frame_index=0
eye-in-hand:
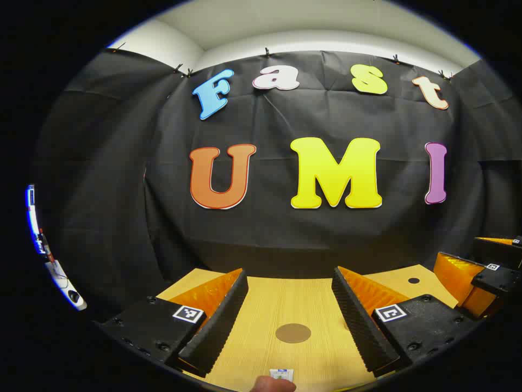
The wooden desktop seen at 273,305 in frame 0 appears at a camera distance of 43.3 cm.
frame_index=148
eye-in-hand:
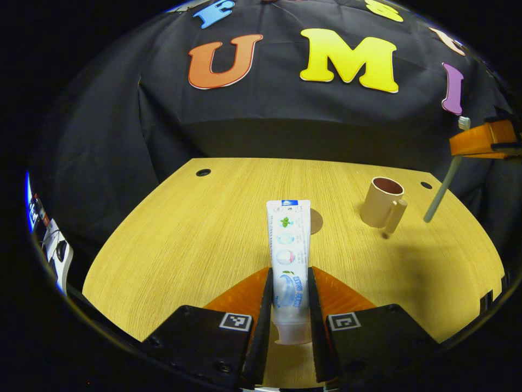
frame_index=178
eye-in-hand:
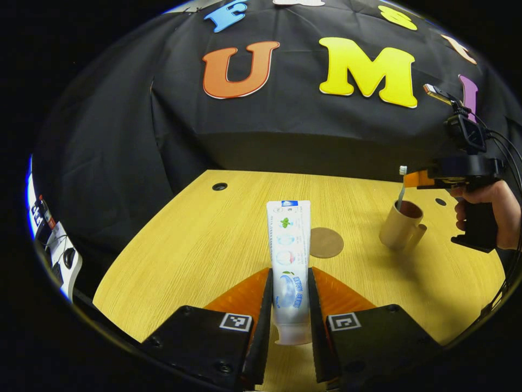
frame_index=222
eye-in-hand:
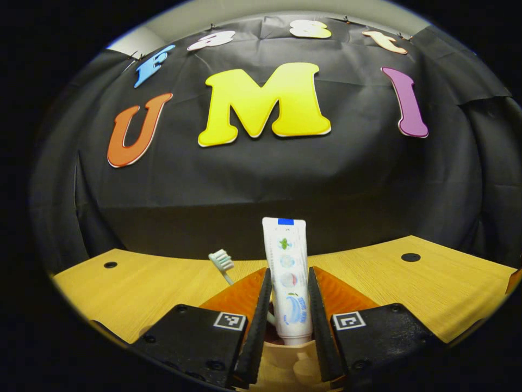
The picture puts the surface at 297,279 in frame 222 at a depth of 11.6 cm.
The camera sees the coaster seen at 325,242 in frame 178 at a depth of 30.9 cm.
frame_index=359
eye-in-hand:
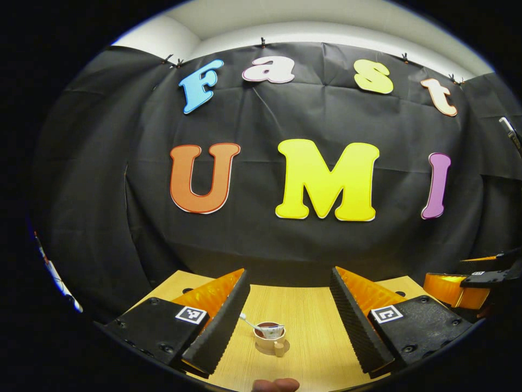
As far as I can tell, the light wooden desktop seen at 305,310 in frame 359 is 43.4 cm from the camera.
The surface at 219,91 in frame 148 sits 50.7 cm from the camera.
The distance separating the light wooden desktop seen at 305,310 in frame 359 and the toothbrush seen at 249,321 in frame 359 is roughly 19.0 cm.
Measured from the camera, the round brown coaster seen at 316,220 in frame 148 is 32.4 cm away.
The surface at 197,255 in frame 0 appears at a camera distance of 69.0 cm.
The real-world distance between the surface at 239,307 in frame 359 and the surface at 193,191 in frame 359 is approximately 58.8 cm.
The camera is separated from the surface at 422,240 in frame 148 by 22.8 cm.
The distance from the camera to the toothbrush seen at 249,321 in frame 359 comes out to 39.2 cm.
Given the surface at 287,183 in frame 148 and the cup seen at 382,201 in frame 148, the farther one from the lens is the surface at 287,183 in frame 148.
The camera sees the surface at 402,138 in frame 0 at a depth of 50.6 cm.
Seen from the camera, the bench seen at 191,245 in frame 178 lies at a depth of 32.9 cm.
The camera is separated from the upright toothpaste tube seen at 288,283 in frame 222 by 11.5 cm.
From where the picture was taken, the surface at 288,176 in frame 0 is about 64.4 cm away.
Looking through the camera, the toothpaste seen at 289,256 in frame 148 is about 12.7 cm away.
